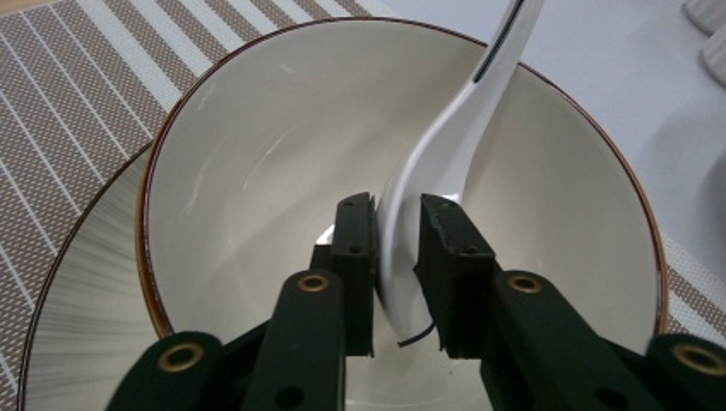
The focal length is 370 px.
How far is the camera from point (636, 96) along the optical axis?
0.766 feet

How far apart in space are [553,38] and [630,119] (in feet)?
0.244

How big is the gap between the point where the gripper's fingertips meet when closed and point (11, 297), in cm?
13.0

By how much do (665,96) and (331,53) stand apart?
242 mm

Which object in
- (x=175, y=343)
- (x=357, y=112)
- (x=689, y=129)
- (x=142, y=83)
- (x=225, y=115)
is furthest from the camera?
(x=689, y=129)

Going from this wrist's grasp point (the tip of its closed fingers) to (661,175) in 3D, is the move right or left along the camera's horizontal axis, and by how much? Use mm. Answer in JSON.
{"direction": "right", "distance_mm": 154}

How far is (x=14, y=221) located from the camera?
135 mm

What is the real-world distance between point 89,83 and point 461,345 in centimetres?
19.4

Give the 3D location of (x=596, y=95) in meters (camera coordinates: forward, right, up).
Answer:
(0.227, 0.144, 0.068)

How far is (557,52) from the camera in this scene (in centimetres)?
24.2

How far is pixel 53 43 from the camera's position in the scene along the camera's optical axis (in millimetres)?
178

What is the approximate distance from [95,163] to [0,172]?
1.26 inches

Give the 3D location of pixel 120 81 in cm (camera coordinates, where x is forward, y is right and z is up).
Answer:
(17.4, -11.4, 5.9)

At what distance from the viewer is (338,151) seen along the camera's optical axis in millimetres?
137

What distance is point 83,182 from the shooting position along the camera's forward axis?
0.147 m

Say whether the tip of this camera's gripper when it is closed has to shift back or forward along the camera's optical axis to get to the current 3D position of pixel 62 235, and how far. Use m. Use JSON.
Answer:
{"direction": "forward", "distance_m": 0.022}

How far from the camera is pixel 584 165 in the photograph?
4.17 inches

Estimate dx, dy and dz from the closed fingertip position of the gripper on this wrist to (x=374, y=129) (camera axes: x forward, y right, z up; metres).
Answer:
(0.021, -0.006, 0.035)

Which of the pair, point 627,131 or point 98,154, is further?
point 627,131

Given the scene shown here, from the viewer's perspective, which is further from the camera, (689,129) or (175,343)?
(689,129)

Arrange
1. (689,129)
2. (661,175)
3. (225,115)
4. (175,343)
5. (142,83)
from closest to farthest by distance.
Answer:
(175,343) < (225,115) < (142,83) < (661,175) < (689,129)

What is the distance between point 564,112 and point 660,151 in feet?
0.513

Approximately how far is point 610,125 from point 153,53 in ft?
0.831

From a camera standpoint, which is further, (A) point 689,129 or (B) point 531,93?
(A) point 689,129

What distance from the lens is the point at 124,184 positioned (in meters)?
0.118

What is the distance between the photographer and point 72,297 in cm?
10.3

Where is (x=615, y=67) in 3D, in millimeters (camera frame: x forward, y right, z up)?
(246, 168, 92)
